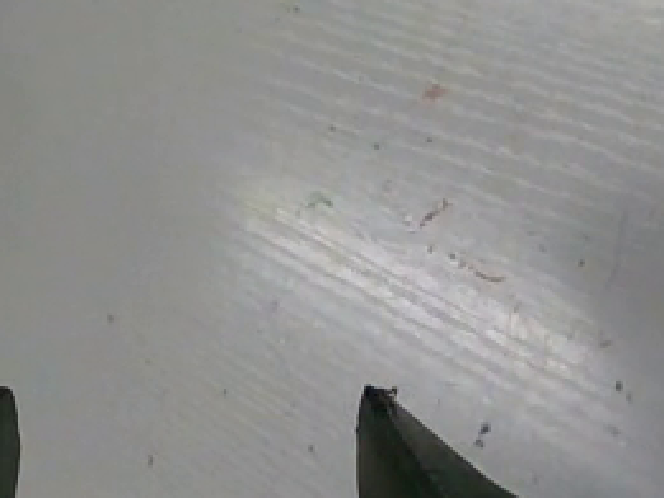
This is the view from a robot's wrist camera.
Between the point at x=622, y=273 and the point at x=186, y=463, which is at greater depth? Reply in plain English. Of the point at x=622, y=273 and the point at x=186, y=463, the one farther from the camera is the point at x=186, y=463.
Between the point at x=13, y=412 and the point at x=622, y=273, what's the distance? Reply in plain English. Taking depth into account, the point at x=13, y=412 and the point at x=622, y=273 are 130mm apart.
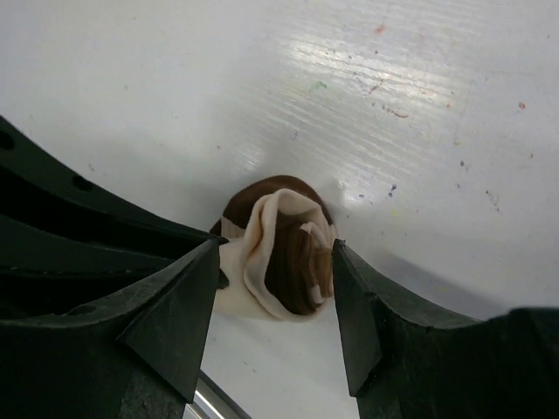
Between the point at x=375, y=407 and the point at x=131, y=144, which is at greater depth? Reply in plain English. Of the point at x=375, y=407 and the point at x=131, y=144, the one farther from the camera is the point at x=131, y=144.
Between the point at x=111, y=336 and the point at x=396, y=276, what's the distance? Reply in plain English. Taking depth into account, the point at x=111, y=336 and the point at x=396, y=276 are 142mm apart.
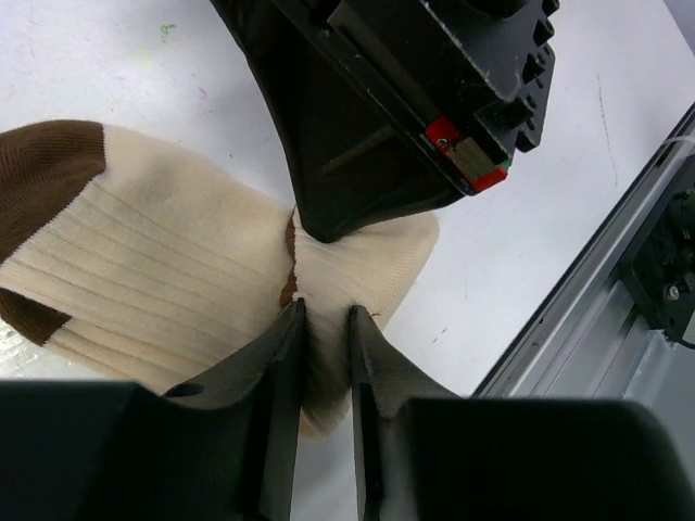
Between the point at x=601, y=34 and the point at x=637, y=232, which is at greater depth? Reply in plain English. Of the point at x=601, y=34 and the point at x=637, y=232, the one farther from the camera is the point at x=601, y=34.
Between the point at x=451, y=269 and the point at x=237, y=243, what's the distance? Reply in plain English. Taking depth into account, the point at x=451, y=269 and the point at x=237, y=243 are 114mm apart.
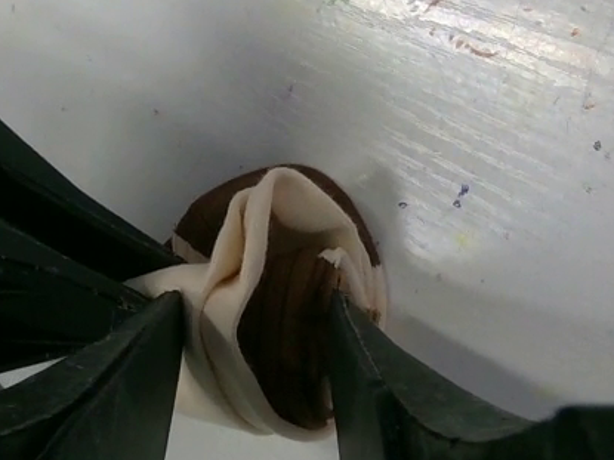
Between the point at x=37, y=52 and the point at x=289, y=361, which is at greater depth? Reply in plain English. Of the point at x=37, y=52 and the point at x=289, y=361, the one farther from the camera is the point at x=37, y=52.
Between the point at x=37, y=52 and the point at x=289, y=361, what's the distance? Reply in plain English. Taking depth into account, the point at x=37, y=52 and the point at x=289, y=361 are 190mm apart.
